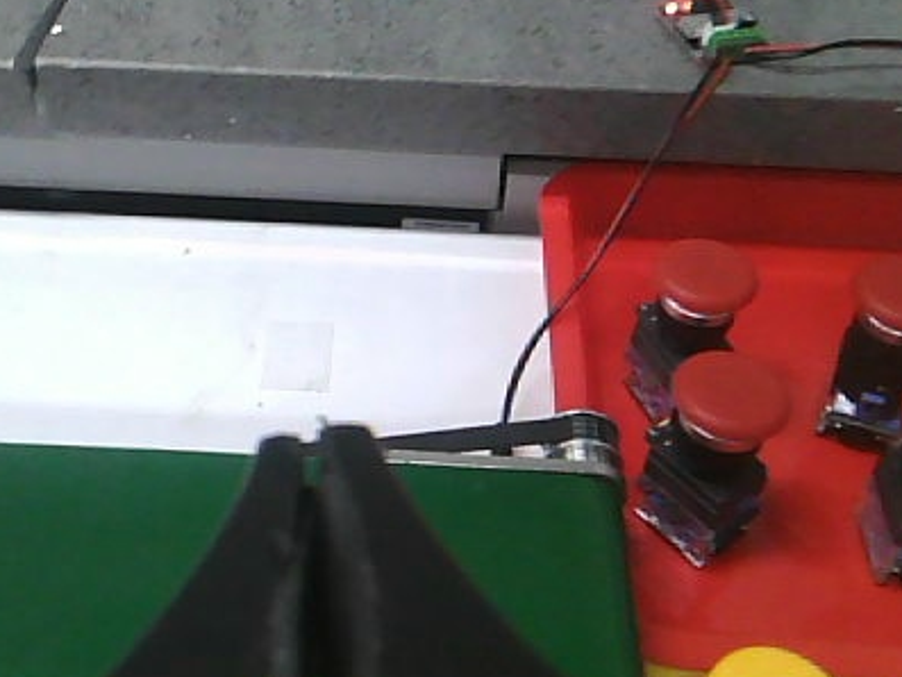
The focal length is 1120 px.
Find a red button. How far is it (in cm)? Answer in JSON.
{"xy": [732, 403], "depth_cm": 37.1}
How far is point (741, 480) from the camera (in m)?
0.390
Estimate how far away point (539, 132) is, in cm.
50.0
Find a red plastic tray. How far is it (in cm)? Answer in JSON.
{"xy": [794, 584], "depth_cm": 40.3}
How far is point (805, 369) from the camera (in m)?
0.480
